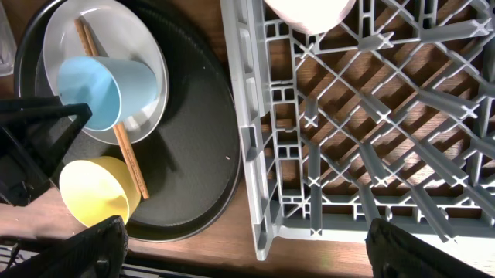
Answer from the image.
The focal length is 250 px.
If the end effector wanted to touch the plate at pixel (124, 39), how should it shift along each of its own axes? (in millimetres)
left: 155 / up: 54 / forward: 267
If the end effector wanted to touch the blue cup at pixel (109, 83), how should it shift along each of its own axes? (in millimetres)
left: 141 / up: 16 / forward: 185
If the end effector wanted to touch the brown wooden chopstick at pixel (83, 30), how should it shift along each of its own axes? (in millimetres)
left: 212 / up: 65 / forward: 277
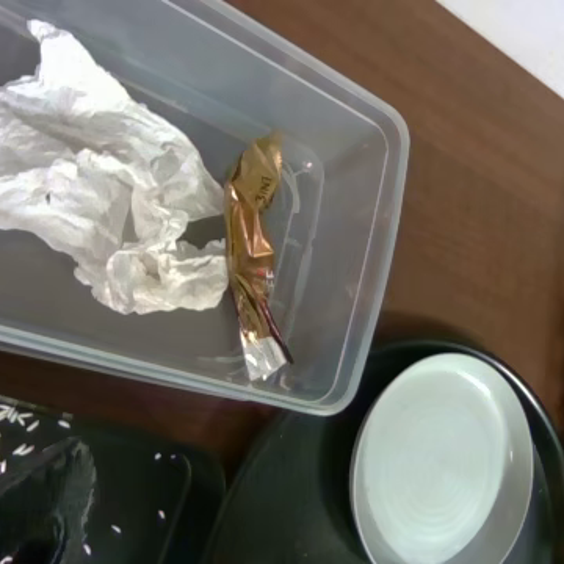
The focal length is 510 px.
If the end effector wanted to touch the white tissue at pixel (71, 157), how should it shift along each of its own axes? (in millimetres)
left: 143 / up: 15 / forward: 195
